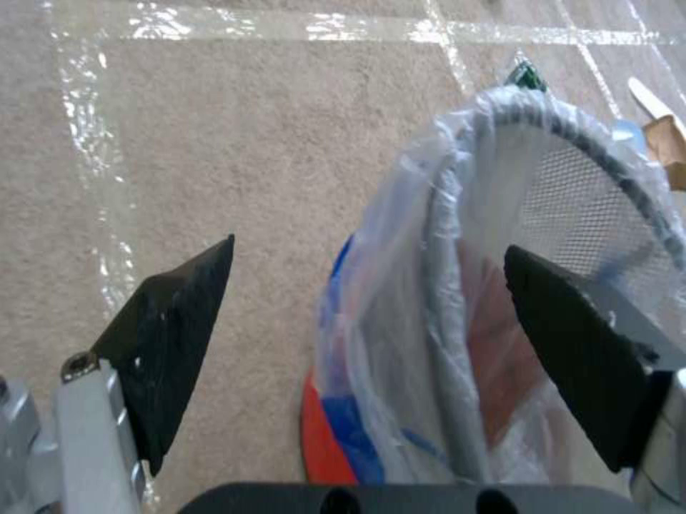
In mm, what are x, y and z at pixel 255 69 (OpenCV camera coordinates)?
(-117, -185, 464)

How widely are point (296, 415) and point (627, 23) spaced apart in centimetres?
143.9

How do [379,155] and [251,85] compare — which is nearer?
[251,85]

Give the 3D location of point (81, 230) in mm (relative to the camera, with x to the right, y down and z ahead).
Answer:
(-252, -18, 332)

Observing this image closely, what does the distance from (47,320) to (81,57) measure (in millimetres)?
219

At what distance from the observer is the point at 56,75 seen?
0.359 meters

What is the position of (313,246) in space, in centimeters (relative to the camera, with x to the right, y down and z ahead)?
(-3.6, -0.7, 42.4)

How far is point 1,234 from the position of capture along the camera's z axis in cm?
30.6

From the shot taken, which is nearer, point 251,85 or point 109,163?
point 109,163

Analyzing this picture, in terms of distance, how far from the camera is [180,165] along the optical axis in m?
0.390

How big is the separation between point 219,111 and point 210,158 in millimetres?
53

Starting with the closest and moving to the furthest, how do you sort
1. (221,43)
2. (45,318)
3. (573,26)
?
1. (45,318)
2. (221,43)
3. (573,26)

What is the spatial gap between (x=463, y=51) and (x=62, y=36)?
25.04 inches

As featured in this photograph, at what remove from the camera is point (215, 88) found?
17.05 inches

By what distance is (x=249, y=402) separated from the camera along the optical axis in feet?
1.127

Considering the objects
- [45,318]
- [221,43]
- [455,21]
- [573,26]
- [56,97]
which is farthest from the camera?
[573,26]

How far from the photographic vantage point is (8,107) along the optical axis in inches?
13.08

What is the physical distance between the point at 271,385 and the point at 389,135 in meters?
0.327

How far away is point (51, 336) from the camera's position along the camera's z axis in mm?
297

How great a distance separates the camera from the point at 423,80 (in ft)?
1.984

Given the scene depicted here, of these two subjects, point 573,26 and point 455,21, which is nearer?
point 455,21

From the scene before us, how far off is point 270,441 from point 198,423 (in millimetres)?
69

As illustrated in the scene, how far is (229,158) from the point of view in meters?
0.416
